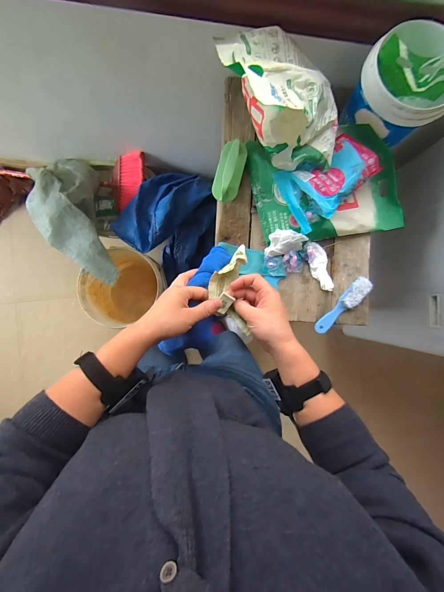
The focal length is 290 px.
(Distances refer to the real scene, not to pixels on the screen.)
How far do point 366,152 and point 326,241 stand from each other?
19.1 centimetres

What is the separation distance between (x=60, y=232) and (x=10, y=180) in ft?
1.757

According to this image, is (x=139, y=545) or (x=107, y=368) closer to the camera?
(x=139, y=545)

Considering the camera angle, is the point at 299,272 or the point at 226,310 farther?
the point at 299,272

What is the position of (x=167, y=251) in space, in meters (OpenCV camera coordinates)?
(-0.239, -0.196, 1.258)

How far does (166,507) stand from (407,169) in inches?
38.40

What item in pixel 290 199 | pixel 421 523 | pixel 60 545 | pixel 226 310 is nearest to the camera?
pixel 60 545

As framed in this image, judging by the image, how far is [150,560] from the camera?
0.179 meters

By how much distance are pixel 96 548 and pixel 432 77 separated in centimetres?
77.4

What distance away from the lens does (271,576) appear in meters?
0.179

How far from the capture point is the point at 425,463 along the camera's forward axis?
56.64 inches

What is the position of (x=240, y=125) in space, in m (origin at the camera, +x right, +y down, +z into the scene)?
(0.043, -0.393, 0.661)

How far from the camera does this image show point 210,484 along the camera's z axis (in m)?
0.228

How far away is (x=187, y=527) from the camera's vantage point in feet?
0.598

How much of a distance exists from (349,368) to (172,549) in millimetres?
1414

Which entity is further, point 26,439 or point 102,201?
point 102,201

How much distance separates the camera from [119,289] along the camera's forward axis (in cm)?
128.9

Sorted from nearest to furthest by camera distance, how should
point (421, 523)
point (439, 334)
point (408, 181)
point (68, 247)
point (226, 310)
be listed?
point (421, 523) < point (226, 310) < point (439, 334) < point (408, 181) < point (68, 247)

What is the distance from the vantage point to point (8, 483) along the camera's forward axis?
0.248m

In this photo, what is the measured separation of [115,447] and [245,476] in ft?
0.386

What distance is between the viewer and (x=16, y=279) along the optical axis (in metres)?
1.299

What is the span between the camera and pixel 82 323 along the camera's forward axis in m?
1.249

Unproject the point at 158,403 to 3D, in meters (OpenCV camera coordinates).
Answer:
(-0.073, 0.123, 0.328)
